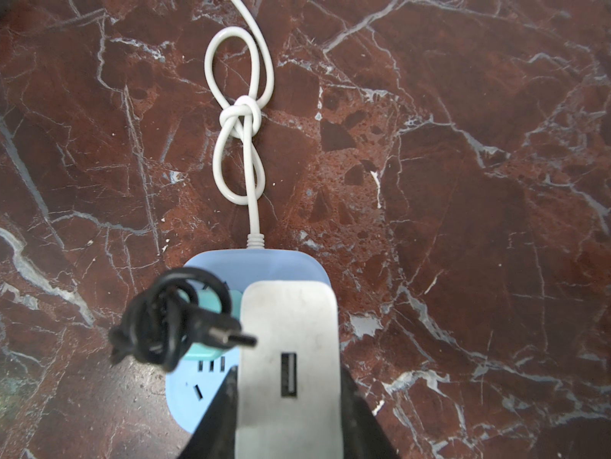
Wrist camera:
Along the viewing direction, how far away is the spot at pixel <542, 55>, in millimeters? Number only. 218
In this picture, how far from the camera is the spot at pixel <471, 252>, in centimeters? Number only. 18.9
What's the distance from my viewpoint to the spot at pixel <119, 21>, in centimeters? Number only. 22.0
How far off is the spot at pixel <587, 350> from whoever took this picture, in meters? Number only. 0.179
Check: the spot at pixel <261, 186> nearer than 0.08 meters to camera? No
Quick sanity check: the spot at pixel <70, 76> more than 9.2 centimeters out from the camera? Yes
